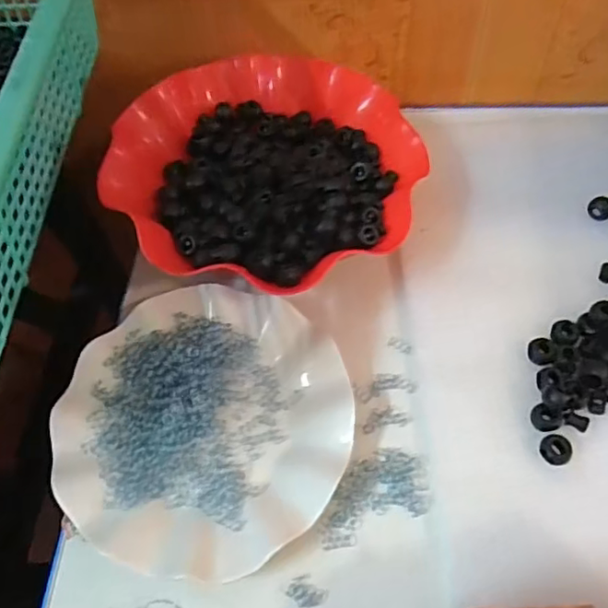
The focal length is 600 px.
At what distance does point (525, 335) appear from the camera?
39.9 centimetres

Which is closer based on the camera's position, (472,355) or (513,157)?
(472,355)

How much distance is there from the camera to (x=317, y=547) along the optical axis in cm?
34.5

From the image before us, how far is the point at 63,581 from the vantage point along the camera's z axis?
34.6cm

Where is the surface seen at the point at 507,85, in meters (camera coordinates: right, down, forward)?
(0.177, -0.191, 0.522)

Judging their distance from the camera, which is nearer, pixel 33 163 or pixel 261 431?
pixel 33 163

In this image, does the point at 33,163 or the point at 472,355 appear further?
the point at 472,355

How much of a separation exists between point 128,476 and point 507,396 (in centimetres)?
24.0

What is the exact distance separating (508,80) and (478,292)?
0.706 feet

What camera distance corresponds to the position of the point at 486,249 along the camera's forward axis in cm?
44.4

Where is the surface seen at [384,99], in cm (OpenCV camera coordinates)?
(6.2, -15.8, 46.2)

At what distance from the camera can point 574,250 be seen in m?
0.434

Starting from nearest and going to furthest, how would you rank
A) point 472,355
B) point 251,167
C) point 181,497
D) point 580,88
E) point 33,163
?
point 33,163 → point 181,497 → point 472,355 → point 251,167 → point 580,88

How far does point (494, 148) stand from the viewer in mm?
494

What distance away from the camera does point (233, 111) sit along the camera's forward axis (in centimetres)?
49.0

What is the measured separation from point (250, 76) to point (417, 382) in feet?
0.955

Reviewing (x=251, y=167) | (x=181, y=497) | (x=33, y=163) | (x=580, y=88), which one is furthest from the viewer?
(x=580, y=88)

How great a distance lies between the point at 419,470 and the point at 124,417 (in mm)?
190

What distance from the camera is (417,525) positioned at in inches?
13.71

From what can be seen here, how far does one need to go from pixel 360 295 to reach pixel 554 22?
0.268m

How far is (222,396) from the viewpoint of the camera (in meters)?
0.390

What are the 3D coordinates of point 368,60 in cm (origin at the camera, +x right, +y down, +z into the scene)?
(5.6, -20.9, 51.3)

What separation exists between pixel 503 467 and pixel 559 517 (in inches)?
1.55
